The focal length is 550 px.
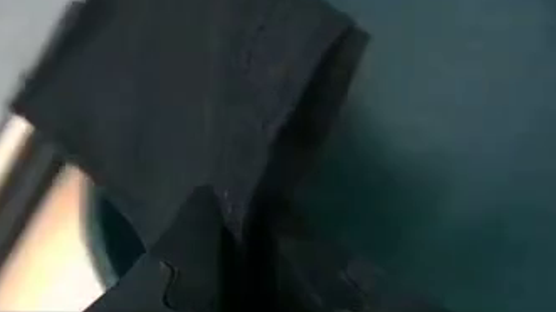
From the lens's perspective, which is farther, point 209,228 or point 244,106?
point 244,106

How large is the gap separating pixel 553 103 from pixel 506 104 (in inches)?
0.62

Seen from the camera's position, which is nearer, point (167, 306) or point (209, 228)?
point (167, 306)

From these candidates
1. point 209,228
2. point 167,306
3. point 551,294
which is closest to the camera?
point 167,306

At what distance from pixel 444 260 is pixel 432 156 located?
0.041m

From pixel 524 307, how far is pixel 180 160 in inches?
6.35

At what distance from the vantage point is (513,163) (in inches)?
8.81

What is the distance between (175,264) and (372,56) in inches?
7.24

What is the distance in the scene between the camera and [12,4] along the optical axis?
1419mm

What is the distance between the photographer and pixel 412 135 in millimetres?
232

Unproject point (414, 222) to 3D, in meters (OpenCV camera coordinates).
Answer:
(0.053, 0.026, 0.231)

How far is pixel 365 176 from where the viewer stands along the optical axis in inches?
9.28

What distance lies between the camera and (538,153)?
0.222 metres

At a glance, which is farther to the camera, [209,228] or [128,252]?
[128,252]

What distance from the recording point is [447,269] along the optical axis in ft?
0.745

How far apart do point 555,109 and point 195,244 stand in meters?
0.186

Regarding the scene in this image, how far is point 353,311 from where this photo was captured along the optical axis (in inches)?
2.49

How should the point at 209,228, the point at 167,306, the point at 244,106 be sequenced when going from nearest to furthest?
the point at 167,306
the point at 209,228
the point at 244,106

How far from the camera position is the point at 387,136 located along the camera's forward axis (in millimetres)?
234

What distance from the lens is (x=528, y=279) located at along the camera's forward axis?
221 millimetres

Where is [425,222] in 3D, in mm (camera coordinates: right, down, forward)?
(57, 26, 230)

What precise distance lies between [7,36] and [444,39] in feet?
4.844

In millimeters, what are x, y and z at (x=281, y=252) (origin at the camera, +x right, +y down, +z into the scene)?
(0, 13, 78)
